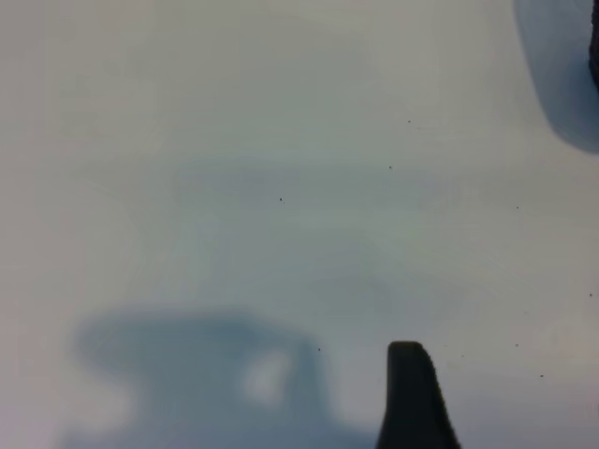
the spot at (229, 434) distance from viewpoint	29 centimeters
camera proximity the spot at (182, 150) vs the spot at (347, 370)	the spot at (347, 370)
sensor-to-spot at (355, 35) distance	45 centimeters
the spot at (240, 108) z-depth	41 centimeters
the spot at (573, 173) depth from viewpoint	38 centimeters
